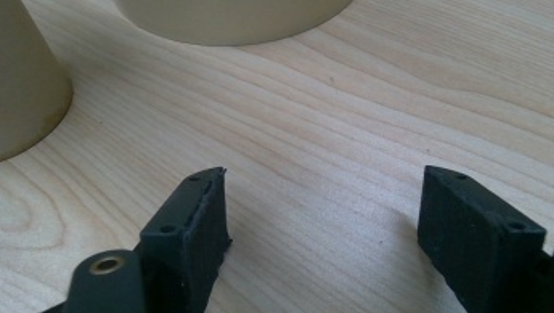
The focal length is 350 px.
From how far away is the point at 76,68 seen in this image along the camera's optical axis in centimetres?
15.1

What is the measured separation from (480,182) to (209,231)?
9.1 cm

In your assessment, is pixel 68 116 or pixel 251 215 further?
pixel 68 116

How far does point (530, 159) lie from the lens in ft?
0.38

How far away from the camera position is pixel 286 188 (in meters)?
0.12

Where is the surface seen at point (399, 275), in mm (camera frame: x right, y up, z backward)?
(35, -34, -98)

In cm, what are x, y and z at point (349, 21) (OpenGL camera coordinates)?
(3.3, 6.2, -16.0)

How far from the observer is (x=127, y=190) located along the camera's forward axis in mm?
118

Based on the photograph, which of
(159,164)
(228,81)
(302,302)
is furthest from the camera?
(228,81)

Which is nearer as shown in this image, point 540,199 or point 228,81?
point 540,199

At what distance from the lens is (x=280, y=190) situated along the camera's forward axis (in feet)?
0.38

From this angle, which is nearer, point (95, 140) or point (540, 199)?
point (540, 199)

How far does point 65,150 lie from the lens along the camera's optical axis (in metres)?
0.13

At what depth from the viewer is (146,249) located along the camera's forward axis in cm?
6.3

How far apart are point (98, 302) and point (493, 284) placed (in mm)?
67

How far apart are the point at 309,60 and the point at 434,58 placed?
0.05 meters

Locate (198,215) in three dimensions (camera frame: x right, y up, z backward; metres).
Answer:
(-0.015, -0.012, -0.069)

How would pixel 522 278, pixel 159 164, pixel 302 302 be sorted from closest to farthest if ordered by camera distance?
pixel 522 278
pixel 302 302
pixel 159 164

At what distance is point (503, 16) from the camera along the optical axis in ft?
0.52

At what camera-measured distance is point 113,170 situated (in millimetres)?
122

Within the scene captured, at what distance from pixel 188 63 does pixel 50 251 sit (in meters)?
0.09

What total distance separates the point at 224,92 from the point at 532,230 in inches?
4.37

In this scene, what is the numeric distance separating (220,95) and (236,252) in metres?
0.06
